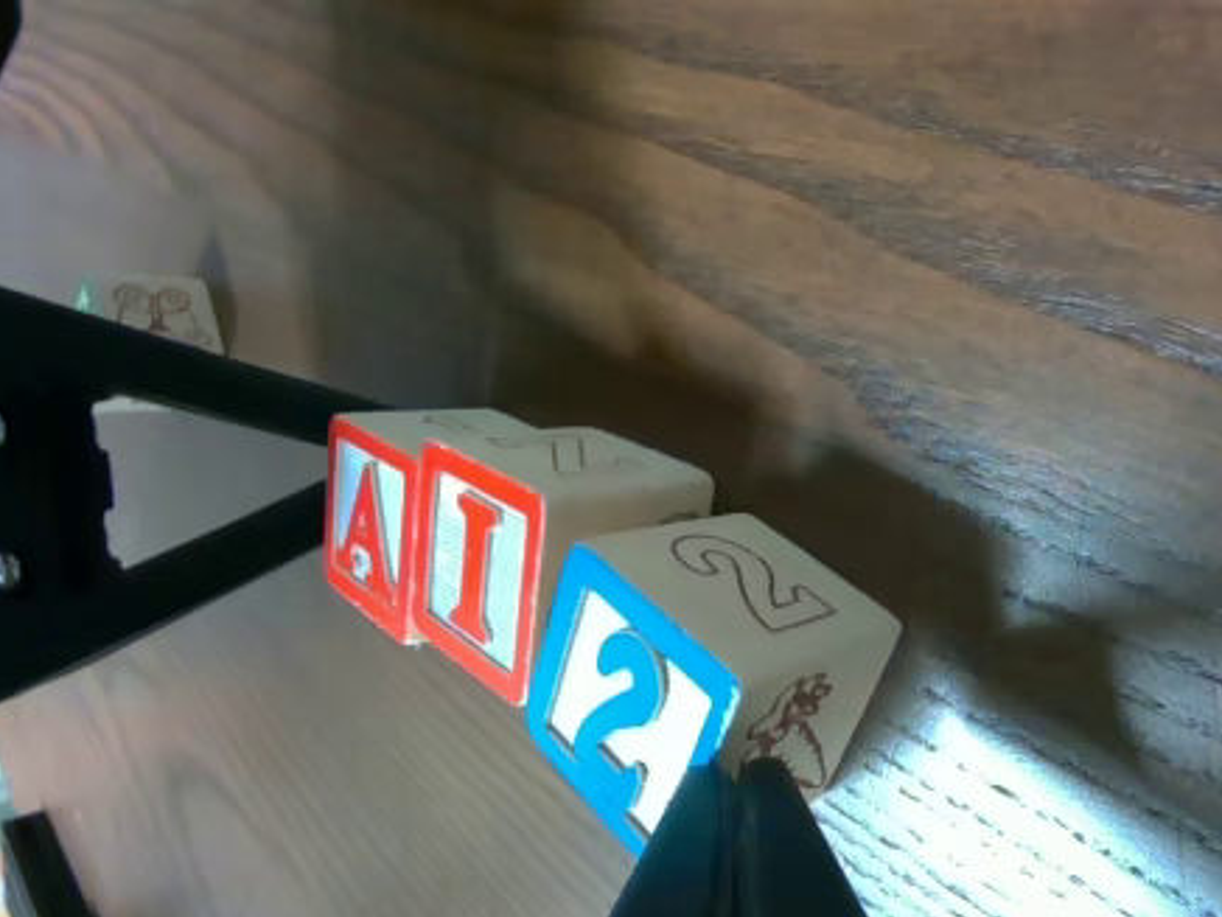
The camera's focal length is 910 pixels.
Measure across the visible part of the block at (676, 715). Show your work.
True span ≈ 4.2 cm
Opposite edges: (619, 834), (767, 529)
Span in the image = √((767 - 619)² + (834 - 529)²) = 339 px
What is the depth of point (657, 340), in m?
0.136
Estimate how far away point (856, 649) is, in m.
0.105
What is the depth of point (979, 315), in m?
0.101
